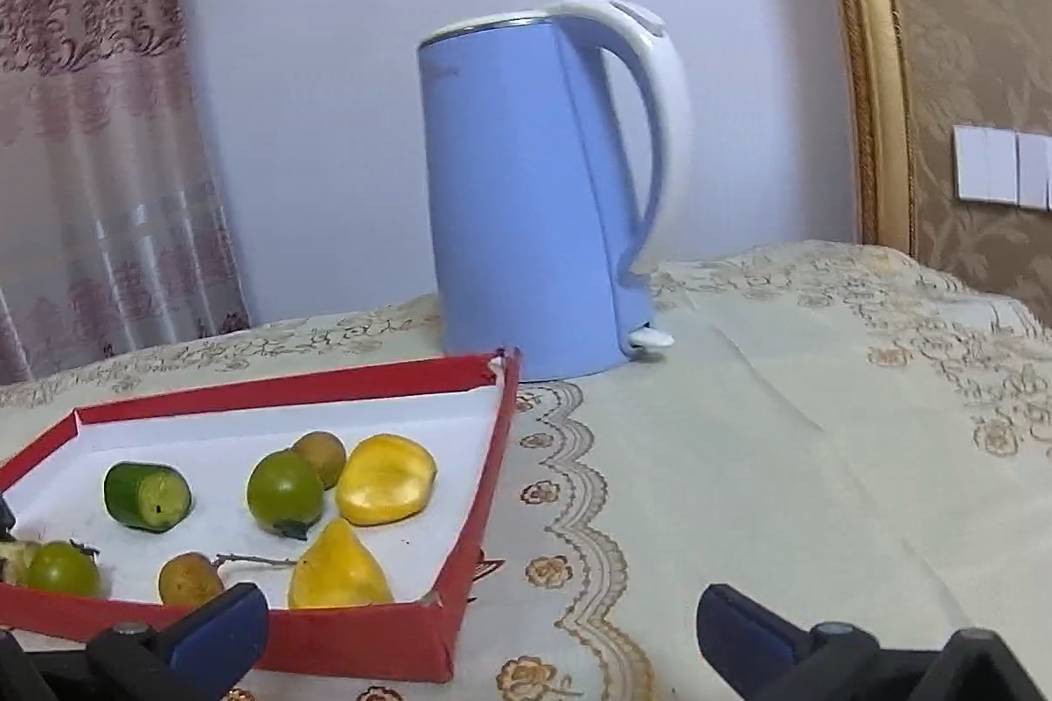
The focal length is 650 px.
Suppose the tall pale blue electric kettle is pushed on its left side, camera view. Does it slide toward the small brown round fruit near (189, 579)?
no
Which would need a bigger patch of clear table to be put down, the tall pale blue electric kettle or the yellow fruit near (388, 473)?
the tall pale blue electric kettle
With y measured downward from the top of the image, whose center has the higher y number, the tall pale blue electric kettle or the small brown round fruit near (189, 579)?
the small brown round fruit
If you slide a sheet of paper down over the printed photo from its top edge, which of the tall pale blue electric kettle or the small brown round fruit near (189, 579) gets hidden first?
the tall pale blue electric kettle
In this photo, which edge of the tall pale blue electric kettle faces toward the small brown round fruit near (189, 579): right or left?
left
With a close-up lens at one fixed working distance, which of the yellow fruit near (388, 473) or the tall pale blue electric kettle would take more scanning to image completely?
the tall pale blue electric kettle
